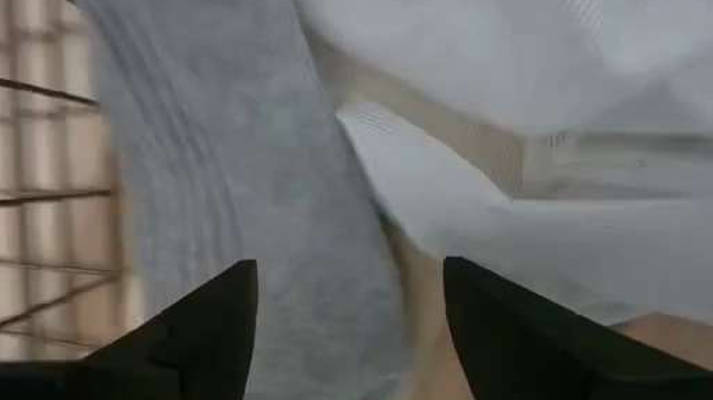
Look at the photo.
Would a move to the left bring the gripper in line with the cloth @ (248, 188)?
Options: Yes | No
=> Yes
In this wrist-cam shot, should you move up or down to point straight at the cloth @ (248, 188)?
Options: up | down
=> up
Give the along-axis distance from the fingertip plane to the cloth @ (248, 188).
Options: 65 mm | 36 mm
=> 36 mm
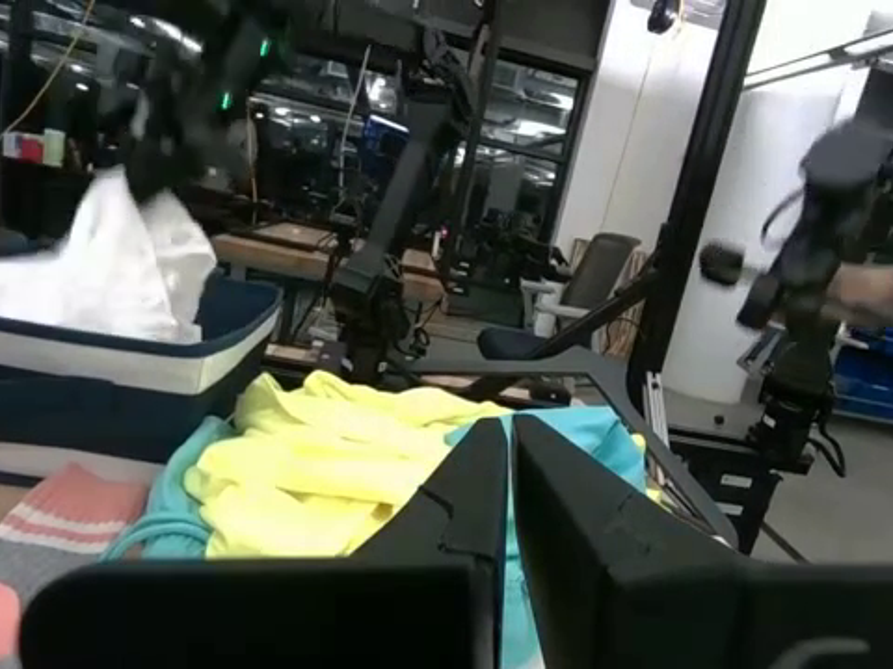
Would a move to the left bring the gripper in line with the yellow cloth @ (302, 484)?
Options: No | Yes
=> Yes
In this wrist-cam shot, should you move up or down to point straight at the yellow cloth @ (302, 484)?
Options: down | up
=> down
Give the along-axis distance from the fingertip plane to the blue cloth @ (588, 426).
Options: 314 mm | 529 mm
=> 314 mm
